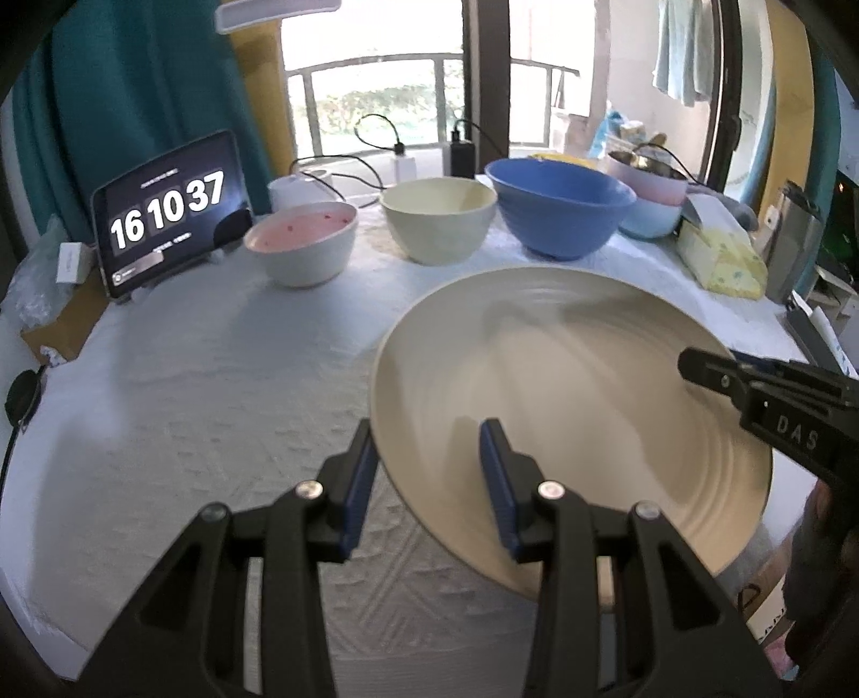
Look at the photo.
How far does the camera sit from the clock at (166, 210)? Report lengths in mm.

316 millimetres.

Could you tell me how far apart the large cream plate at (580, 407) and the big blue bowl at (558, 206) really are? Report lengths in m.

It comes to 0.184 metres.

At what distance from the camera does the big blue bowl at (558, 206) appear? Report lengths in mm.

Around 252 millimetres.

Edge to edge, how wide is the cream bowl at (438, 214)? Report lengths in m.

Approximately 0.100 metres.

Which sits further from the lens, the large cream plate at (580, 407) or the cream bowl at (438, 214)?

The cream bowl is more distant.

